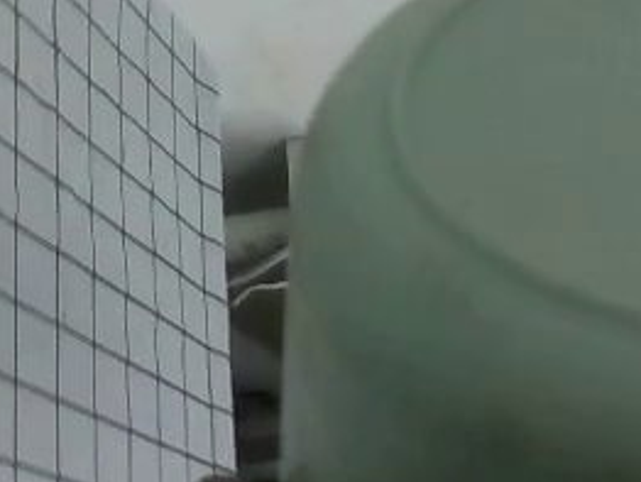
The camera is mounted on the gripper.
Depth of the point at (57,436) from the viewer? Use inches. 24
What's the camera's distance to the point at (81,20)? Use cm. 68
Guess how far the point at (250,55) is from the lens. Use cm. 81
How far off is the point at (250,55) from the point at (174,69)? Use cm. 4
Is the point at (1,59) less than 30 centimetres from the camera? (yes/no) no
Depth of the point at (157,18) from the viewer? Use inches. 31
